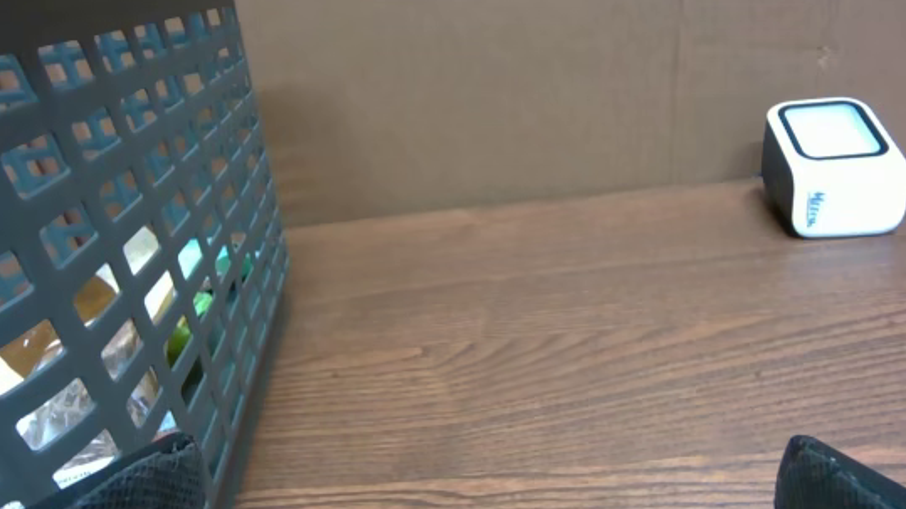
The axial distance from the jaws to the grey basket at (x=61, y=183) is 89 mm.
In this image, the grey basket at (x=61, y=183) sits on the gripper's left.
